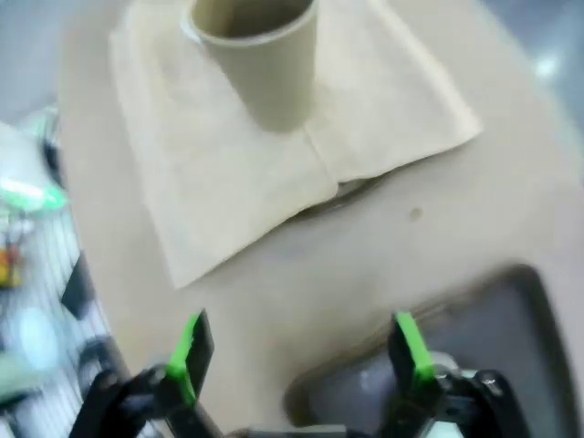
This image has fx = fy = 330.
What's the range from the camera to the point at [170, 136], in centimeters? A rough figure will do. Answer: 33 cm
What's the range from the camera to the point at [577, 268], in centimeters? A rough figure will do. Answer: 28 cm
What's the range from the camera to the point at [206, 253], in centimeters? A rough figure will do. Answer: 32 cm
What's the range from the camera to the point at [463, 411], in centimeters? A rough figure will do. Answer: 8 cm
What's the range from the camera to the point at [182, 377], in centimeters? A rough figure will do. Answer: 9 cm
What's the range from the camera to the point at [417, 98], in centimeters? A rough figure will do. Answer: 30 cm
